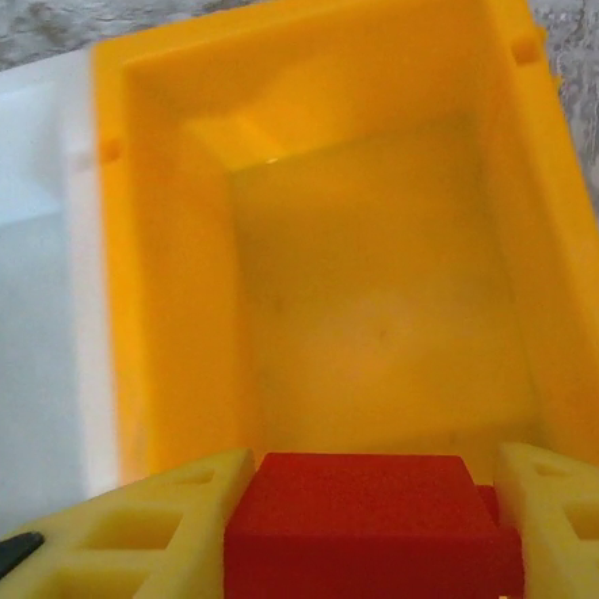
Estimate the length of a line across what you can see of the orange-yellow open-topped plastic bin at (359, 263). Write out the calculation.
Physical span ≈ 12.0 cm
Opposite edges: (107, 249), (593, 216)
Span in the image = √((593 - 107)² + (249 - 216)²) = 487 px
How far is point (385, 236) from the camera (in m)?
0.205
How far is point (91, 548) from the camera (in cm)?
6.1
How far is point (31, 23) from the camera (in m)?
0.253
